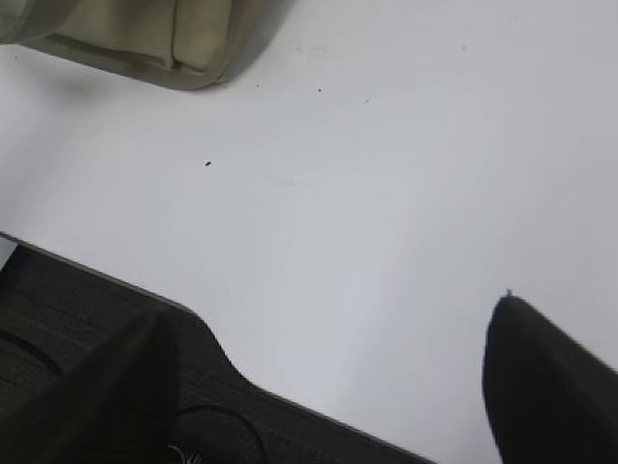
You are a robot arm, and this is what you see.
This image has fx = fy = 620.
What's the depth of the spot at (x=108, y=161) in this frame?
I'd estimate 400 mm.

Q: distance between the spot at (x=22, y=357) and the spot at (x=108, y=161)?
I'd say 946 mm.

What is the distance between the camera and the spot at (x=284, y=267)?
Its depth is about 360 mm.

Which is closer to where the photo was taken from, the spot at (x=106, y=201) or the spot at (x=479, y=455)?
The spot at (x=479, y=455) is closer.

what is distance of the spot at (x=205, y=127) to the camera
403 mm, roughly.

does the spot at (x=22, y=357) sit closer to the lens than the spot at (x=268, y=33) does
no

In three-dimensional space, how far apart are the spot at (x=479, y=455) and the spot at (x=106, y=201)?
It comes to 259 mm.

